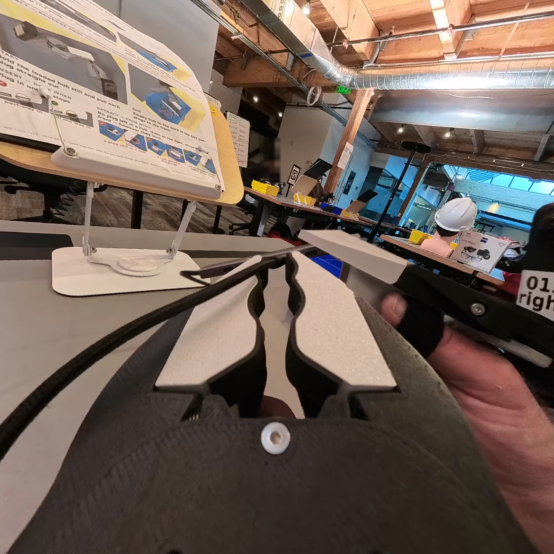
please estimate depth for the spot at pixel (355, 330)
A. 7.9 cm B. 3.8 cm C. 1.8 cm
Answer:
A
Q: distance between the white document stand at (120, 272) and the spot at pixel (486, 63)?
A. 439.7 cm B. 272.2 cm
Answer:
A
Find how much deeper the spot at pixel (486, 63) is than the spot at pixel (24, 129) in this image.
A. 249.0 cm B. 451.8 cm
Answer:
A
